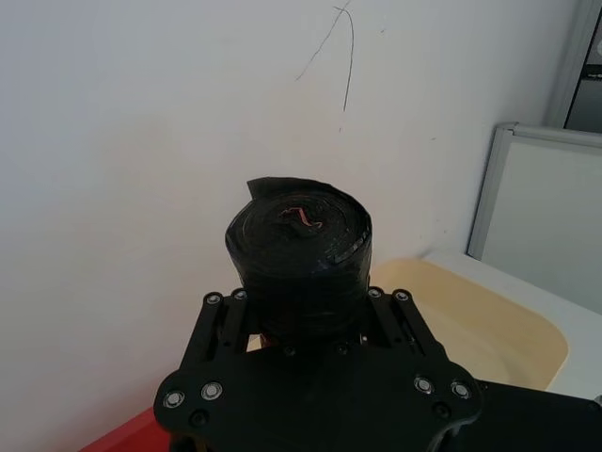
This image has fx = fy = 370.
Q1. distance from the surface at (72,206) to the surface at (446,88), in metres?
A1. Around 0.522 m

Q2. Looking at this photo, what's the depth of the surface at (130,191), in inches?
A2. Around 12.7 in

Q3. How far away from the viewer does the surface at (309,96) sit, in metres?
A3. Around 0.399 m

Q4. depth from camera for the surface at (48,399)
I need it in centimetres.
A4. Around 33.1 cm

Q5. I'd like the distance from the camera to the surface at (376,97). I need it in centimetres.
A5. Around 46.9 cm

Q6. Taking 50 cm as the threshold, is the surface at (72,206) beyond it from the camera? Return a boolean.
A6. False

